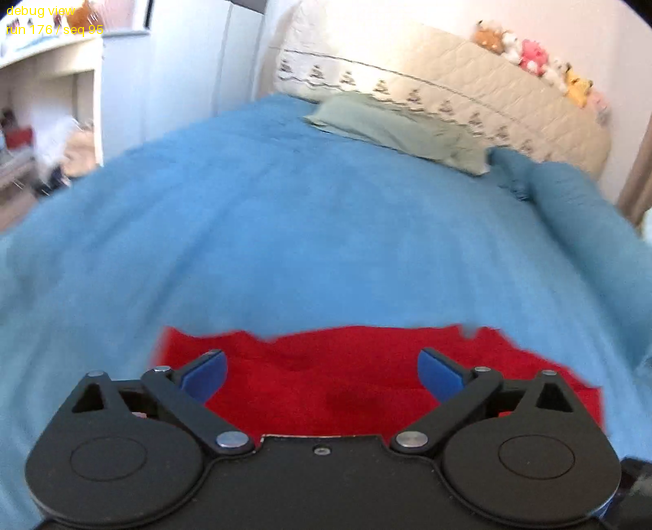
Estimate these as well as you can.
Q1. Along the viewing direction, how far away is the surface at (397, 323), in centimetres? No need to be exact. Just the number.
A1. 35

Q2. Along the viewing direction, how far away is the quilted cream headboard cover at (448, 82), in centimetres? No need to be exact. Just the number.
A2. 106

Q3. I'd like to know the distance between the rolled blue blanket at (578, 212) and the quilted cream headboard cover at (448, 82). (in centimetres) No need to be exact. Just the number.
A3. 84

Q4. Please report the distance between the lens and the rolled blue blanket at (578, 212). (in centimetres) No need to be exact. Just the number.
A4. 64

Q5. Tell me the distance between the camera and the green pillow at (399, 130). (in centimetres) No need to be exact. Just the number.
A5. 92

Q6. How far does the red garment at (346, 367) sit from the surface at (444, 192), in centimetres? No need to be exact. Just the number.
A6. 62

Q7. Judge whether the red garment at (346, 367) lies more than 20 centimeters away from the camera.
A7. yep

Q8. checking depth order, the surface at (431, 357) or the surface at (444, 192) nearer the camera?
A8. surface at (431, 357)

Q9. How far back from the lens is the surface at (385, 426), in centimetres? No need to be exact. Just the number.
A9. 24

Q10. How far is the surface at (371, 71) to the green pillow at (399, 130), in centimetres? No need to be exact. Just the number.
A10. 46

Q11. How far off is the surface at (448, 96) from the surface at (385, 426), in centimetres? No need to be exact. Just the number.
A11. 139

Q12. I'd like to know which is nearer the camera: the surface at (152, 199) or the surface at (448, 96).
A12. surface at (152, 199)

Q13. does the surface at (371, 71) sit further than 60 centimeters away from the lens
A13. yep

